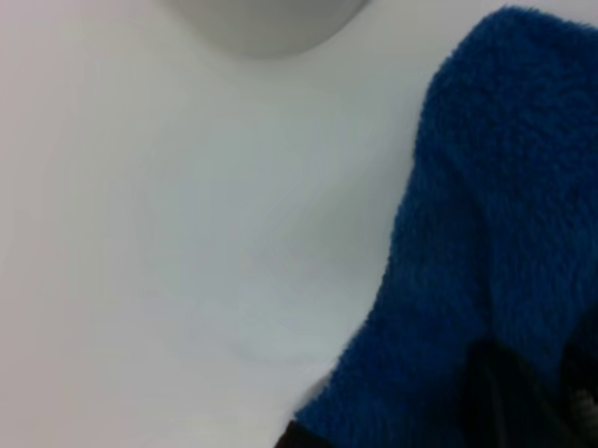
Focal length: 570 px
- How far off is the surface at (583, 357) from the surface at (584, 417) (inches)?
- roughly 0.5 inches
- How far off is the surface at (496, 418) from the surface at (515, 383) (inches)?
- roughly 0.5 inches
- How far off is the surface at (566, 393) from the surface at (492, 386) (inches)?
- roughly 0.8 inches
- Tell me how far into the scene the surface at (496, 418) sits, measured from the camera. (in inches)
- roughly 3.7 inches
